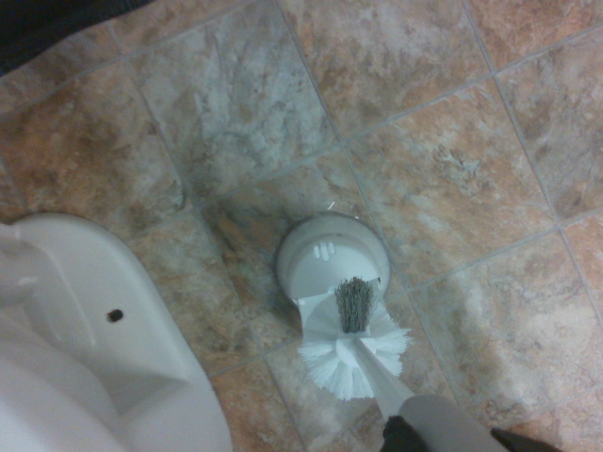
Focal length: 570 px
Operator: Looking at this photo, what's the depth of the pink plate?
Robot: I can't spot any pink plate.
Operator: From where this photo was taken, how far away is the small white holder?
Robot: 20.8 in
